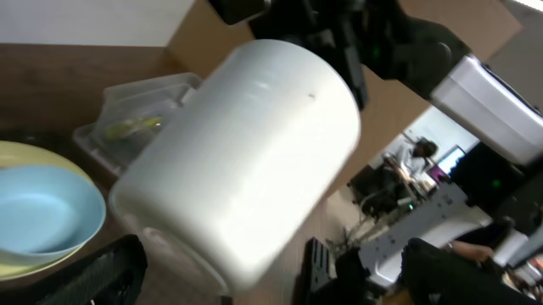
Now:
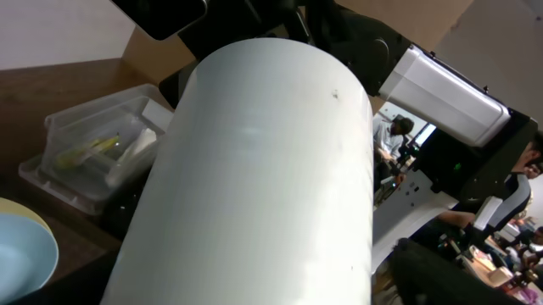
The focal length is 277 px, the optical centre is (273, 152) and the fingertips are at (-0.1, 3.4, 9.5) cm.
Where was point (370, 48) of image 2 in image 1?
[432, 52]
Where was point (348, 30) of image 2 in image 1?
[412, 34]
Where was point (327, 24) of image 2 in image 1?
[390, 28]
